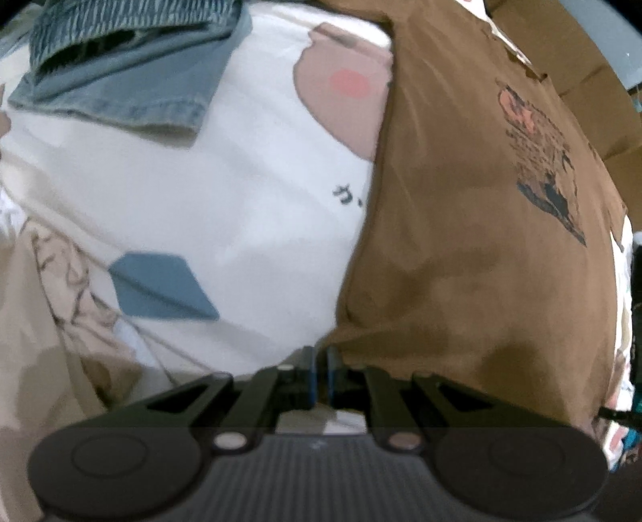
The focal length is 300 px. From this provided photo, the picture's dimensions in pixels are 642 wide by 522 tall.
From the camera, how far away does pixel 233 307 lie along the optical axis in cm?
15.1

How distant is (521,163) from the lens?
264 mm

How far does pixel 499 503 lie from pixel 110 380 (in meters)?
0.146

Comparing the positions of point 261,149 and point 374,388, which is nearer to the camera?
point 374,388

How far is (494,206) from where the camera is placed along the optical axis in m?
0.230

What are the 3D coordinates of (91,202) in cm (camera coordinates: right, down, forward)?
(-13.3, -4.7, 12.9)

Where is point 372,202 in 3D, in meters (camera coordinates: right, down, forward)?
(0.033, -0.054, 0.192)

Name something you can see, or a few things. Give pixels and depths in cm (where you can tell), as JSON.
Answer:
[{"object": "white cartoon-print bed sheet", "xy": [225, 192], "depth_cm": 15.9}, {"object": "brown T-shirt", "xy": [474, 249], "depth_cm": 20.9}, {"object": "beige garment", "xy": [48, 304]}]

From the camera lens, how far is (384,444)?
0.057m

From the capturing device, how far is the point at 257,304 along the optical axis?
15.6 centimetres

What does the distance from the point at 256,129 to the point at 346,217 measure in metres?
0.084

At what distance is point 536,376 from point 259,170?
279 mm

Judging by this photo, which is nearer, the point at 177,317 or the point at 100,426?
the point at 100,426

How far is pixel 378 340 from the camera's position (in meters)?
0.167

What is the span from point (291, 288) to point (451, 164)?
0.566 feet

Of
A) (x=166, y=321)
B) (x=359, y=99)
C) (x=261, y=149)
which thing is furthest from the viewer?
(x=359, y=99)

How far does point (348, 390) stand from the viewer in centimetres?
9.9

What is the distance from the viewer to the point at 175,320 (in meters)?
0.140
